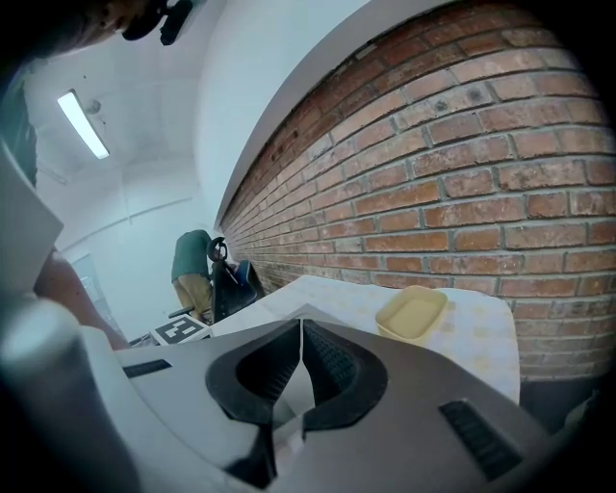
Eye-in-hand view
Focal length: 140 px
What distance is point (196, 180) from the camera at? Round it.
228 cm
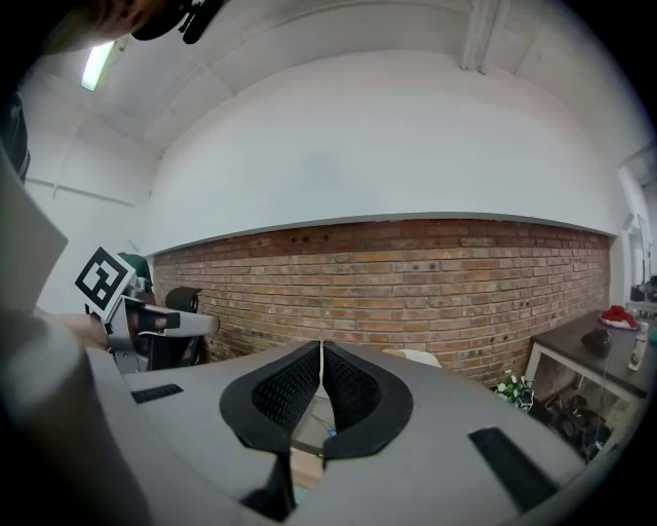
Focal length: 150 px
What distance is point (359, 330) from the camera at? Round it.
76 cm
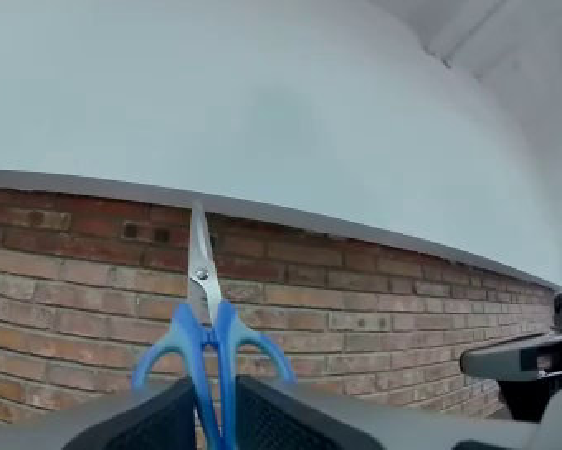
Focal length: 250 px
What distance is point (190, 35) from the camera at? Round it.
63 cm
